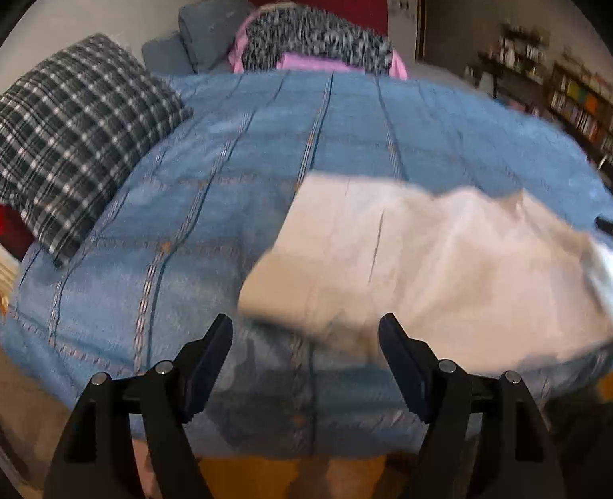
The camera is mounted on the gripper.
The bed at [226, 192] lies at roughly 27.8 centimetres from the camera.
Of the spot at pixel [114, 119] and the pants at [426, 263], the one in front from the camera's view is the pants at [426, 263].
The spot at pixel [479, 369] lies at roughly 13.7 centimetres from the camera.
